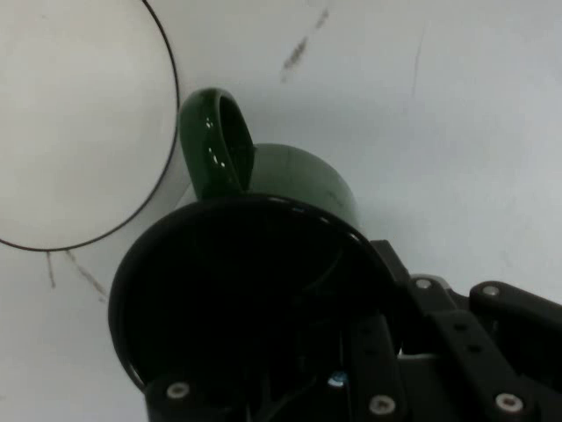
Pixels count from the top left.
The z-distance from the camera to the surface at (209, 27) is 318 millimetres.
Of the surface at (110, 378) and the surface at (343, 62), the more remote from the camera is the surface at (110, 378).
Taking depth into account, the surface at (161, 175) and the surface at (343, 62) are 130 millimetres apart.
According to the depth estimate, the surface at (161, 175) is 332 millimetres from the camera.
